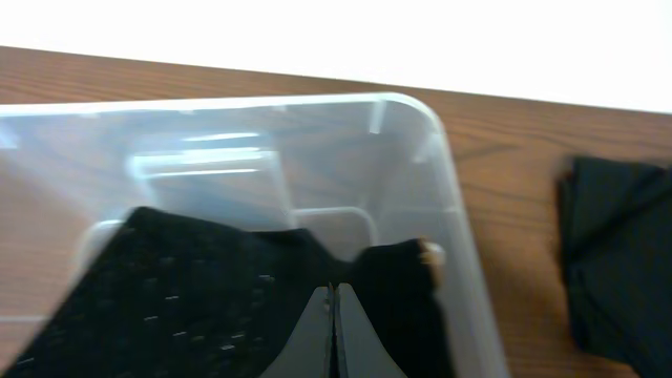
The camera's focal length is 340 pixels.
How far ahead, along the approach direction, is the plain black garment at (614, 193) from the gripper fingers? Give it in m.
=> 0.215 meters
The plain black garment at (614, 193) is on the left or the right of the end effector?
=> Right
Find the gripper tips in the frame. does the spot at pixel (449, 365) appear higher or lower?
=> Lower
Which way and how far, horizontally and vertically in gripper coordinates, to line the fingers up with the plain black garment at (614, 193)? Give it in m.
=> Right by 0.262 meters, down by 0.065 meters
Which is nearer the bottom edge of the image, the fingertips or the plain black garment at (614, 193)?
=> The fingertips
